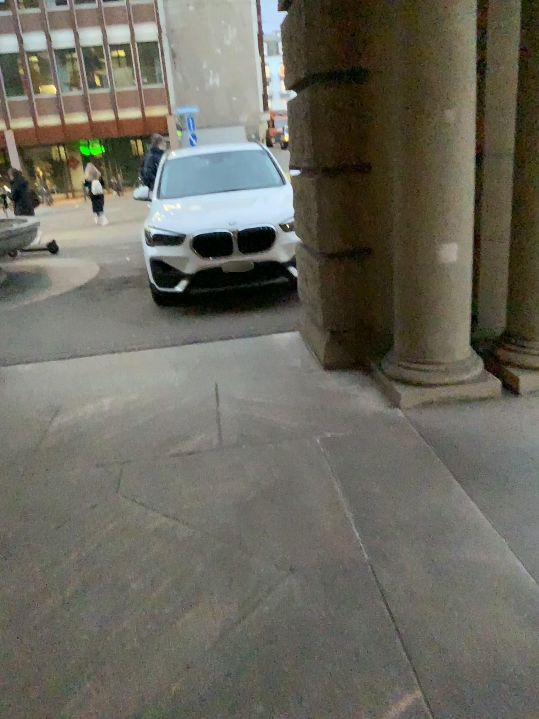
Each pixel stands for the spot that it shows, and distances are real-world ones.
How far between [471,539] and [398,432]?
0.89 metres

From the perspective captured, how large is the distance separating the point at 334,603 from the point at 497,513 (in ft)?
2.66

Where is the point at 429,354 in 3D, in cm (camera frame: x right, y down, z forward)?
(92, 1, 340)

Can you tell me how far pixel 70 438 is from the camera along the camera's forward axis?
3285 mm

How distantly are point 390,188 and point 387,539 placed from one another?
205 centimetres

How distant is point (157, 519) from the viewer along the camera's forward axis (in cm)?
247

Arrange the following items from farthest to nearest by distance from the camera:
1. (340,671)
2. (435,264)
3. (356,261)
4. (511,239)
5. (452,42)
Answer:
(356,261), (511,239), (435,264), (452,42), (340,671)

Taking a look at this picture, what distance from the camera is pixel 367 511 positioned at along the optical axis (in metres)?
2.42

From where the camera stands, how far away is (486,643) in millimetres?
1759

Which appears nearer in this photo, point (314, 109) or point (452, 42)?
point (452, 42)

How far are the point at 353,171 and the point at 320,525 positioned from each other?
221 centimetres

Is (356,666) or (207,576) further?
(207,576)

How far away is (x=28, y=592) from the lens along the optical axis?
212cm

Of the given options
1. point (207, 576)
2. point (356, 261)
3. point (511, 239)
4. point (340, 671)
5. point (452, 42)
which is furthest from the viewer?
point (356, 261)

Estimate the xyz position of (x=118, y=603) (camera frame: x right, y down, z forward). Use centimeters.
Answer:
(-51, 86, 203)

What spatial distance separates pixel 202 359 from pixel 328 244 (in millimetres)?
1274

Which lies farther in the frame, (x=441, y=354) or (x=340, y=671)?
(x=441, y=354)

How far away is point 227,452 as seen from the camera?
2.98 metres

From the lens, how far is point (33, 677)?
1.77m

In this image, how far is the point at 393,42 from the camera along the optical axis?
3197 millimetres

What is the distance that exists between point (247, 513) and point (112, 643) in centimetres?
76

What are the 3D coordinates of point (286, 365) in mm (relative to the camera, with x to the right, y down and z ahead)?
(124, 92, 4090)

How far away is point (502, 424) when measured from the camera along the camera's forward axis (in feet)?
9.97
